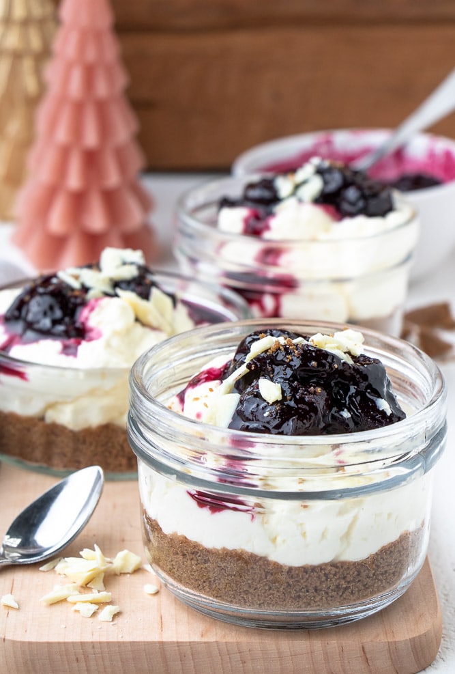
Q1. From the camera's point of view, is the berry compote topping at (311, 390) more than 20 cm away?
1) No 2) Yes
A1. 2

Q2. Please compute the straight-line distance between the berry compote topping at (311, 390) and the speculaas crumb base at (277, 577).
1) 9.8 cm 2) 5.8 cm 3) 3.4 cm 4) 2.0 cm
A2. 2

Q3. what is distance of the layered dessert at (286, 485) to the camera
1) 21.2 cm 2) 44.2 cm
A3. 2

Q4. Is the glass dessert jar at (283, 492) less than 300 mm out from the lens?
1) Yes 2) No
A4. 2

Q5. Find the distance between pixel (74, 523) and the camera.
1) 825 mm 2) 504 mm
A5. 2

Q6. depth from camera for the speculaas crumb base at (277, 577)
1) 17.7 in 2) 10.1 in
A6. 1

